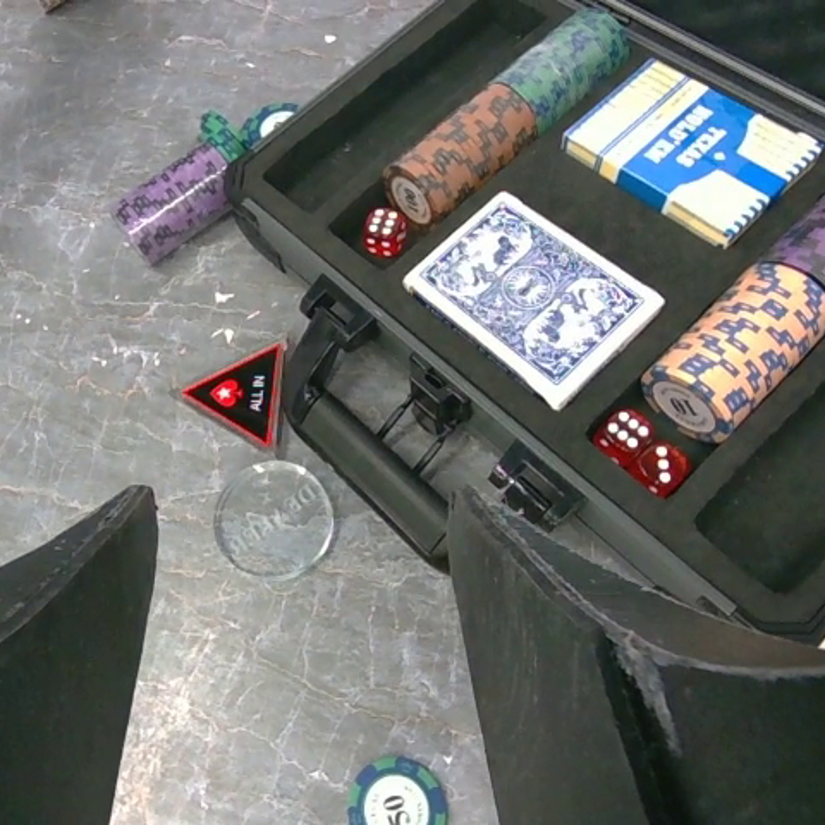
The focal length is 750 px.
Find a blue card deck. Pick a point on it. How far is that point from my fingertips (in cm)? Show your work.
Where the fingertips would meet: at (301, 498), depth ≈ 15.0 cm
Blue card deck: at (547, 305), depth ≈ 31.6 cm
Forward = object depth − fingertip depth = 31.6 − 15.0 = 16.6 cm
Right of the fingertips ≈ 10.3 cm
Down from the fingertips ≈ -6.4 cm
Total distance = √(forward² + right² + down²) = √(16.6² + 10.3² + (-6.4)²) = 20.6 cm
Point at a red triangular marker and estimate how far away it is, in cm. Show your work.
Position in the image: (239, 394)
Opposite edges: (186, 388), (279, 395)
Size in pixels = √((279 − 186)² + (395 − 388)²) = 93 px
Physical size ≈ 5.0 cm
Depth = focal length × physical size ÷ size in pixels = 750 × 5.0 ÷ 93 = 40.3 cm
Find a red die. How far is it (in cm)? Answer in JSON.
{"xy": [385, 227], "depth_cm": 36.1}
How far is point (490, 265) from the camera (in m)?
0.329
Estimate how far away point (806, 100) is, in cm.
33.6
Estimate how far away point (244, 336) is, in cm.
40.6
